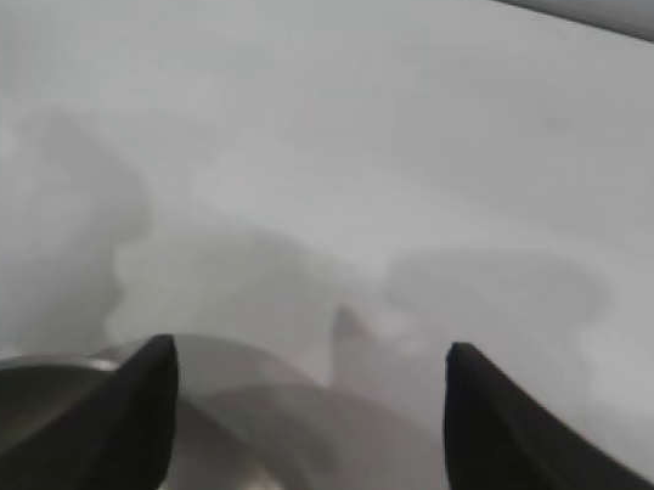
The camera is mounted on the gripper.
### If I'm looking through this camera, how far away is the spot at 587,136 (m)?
0.308

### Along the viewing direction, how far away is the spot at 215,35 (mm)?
375

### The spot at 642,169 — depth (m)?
0.298

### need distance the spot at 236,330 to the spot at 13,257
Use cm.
13.5

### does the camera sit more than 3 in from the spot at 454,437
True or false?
True.

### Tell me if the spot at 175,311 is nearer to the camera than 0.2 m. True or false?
False.

